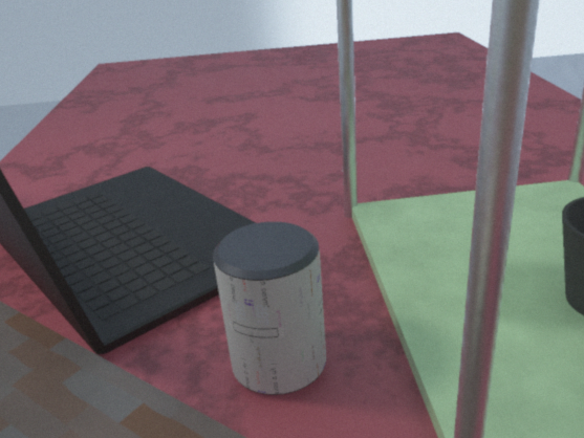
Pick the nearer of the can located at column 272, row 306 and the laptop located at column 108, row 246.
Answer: The can.
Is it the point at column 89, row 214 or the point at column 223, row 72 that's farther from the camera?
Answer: The point at column 223, row 72.
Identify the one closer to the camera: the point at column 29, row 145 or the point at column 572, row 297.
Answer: The point at column 572, row 297.
